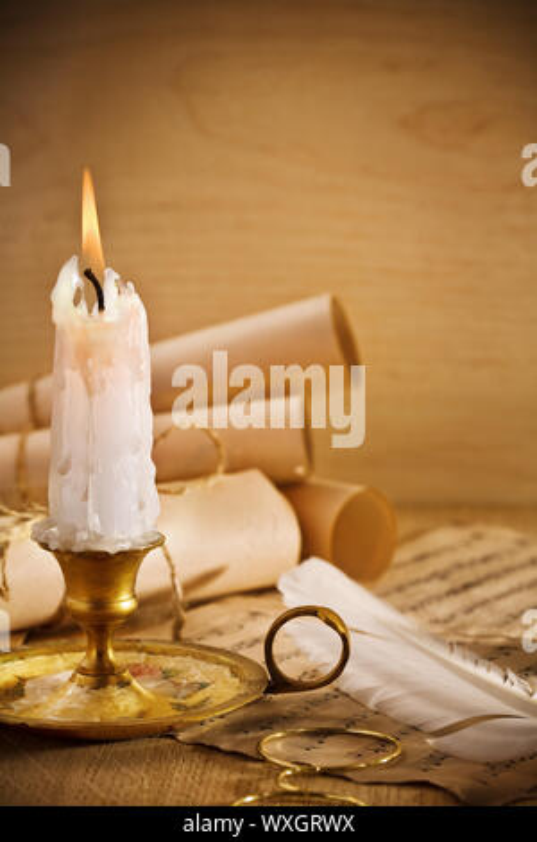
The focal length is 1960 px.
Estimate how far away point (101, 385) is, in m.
0.78
